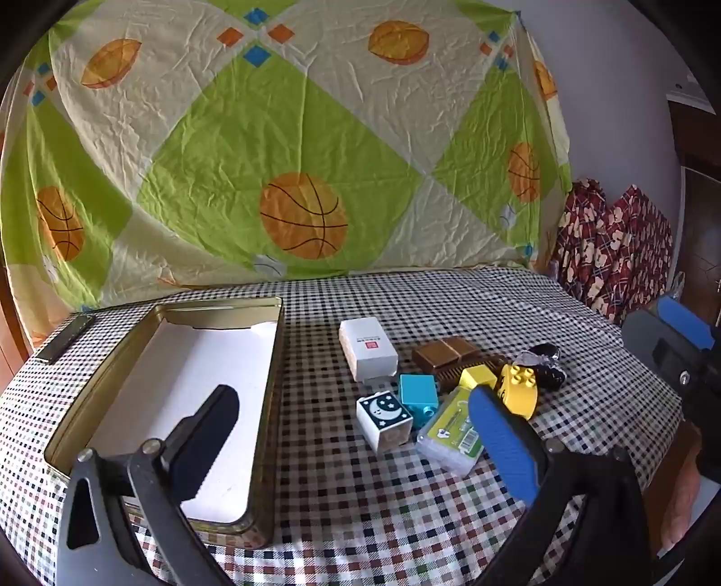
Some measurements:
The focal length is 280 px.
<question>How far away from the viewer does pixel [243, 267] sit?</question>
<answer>about 0.48 metres</answer>
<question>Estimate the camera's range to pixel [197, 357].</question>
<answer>about 0.30 metres</answer>
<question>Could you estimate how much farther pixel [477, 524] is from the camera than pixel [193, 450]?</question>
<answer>about 0.07 metres</answer>
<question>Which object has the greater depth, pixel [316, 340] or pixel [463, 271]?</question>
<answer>pixel [463, 271]</answer>
